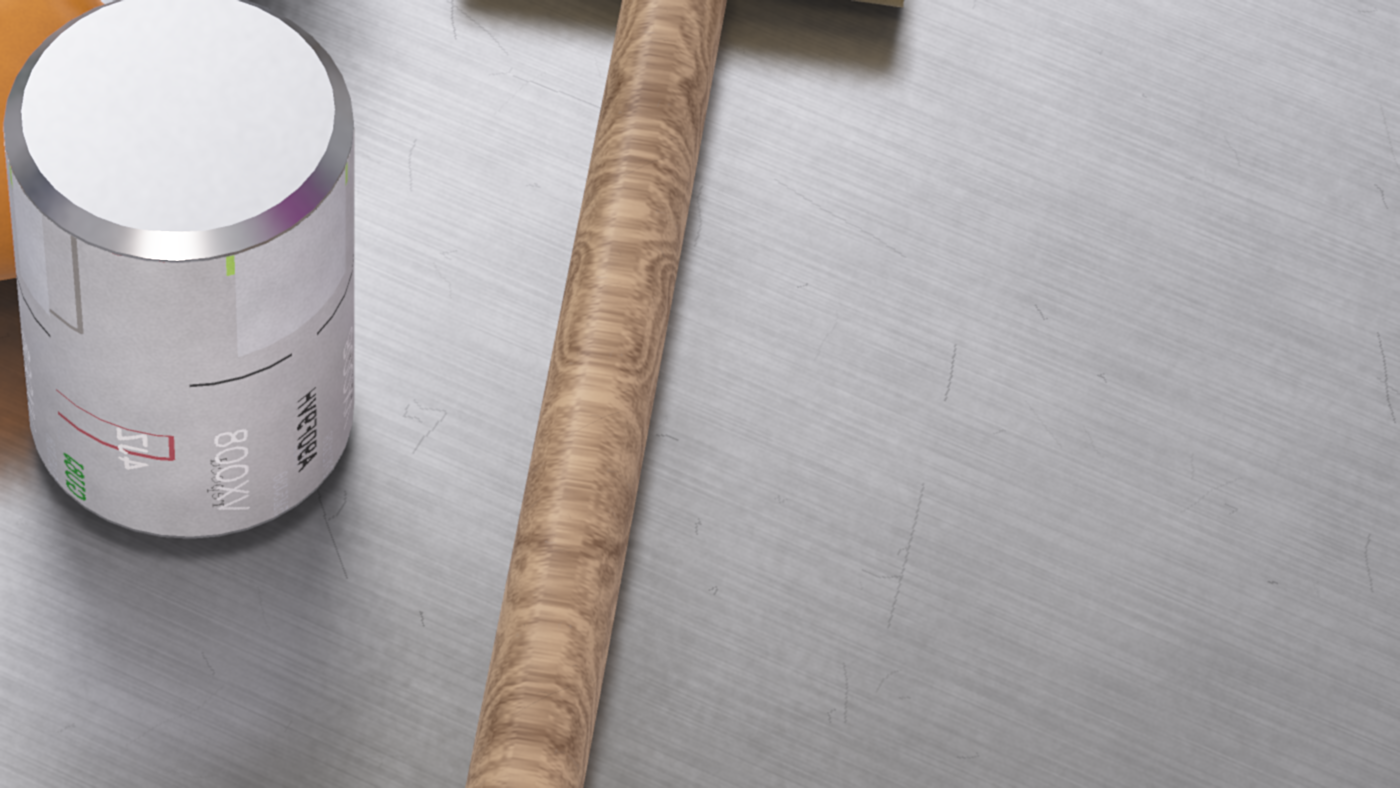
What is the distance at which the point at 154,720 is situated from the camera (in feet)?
3.560

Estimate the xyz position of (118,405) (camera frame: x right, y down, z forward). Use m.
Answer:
(-0.126, 0.002, 1.072)

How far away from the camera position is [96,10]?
106.2 centimetres

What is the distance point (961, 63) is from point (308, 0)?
161 mm

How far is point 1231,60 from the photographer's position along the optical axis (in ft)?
3.988

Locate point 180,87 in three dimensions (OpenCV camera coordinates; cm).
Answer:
(-11.0, -6.5, 105.0)

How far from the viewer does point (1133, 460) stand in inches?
44.95

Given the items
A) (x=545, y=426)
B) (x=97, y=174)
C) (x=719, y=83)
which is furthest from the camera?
(x=719, y=83)

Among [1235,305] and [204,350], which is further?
[1235,305]

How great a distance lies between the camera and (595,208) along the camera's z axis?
1.148 metres

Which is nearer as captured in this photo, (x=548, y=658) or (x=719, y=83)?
(x=548, y=658)

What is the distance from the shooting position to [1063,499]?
1134mm

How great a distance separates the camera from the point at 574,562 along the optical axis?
1.085 m

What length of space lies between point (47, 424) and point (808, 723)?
0.182m

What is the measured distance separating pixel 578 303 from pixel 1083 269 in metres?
0.127

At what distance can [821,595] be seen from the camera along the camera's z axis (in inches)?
43.88

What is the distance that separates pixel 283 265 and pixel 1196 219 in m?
0.252
